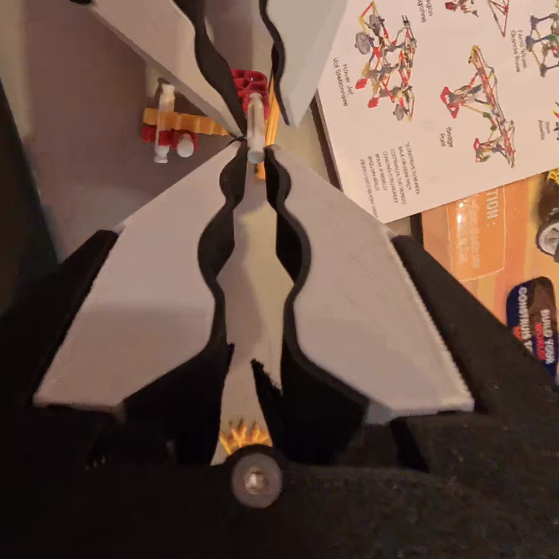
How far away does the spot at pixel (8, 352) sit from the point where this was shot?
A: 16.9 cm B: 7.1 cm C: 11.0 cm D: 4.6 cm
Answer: B: 7.1 cm
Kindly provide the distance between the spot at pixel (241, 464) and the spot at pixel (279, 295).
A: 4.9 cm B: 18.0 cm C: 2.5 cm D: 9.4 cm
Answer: B: 18.0 cm
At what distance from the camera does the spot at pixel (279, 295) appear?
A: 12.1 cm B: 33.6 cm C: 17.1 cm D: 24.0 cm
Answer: D: 24.0 cm
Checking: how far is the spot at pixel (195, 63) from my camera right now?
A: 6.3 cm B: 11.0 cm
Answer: B: 11.0 cm
